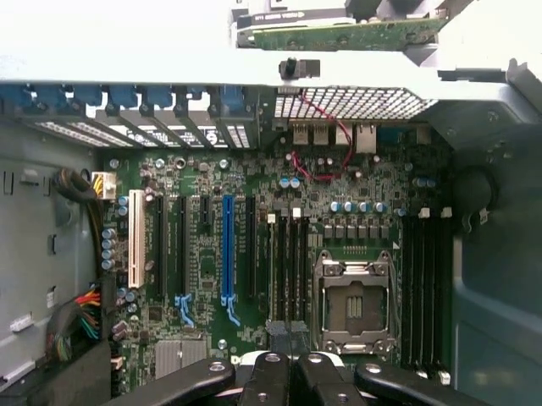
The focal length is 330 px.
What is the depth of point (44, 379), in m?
0.21
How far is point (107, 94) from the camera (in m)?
0.20
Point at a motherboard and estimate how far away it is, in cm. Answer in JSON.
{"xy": [234, 244], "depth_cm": 30.8}
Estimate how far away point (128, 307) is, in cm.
30.5
